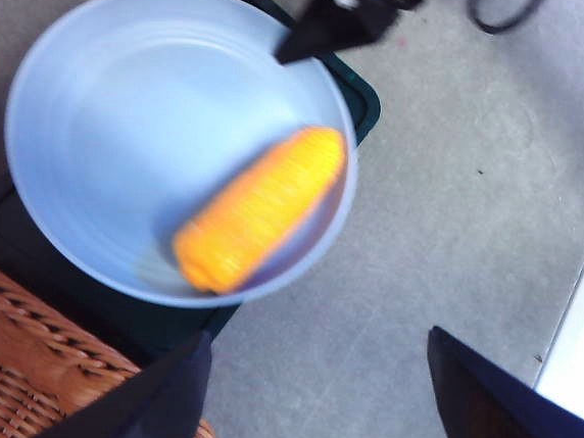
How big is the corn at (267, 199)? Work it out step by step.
Actual span ≈ 13.8 cm
Opposite edges: (187, 279), (336, 131)
Apparent span = √((336 - 187)² + (279 - 131)²) = 210 px
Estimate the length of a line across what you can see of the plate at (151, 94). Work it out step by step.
Actual span ≈ 21.2 cm
Opposite edges: (54, 24), (305, 268)
Apparent span = √((305 - 54)² + (268 - 24)²) = 350 px
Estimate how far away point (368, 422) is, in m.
0.324
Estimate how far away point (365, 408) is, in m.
0.325
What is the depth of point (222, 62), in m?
0.328
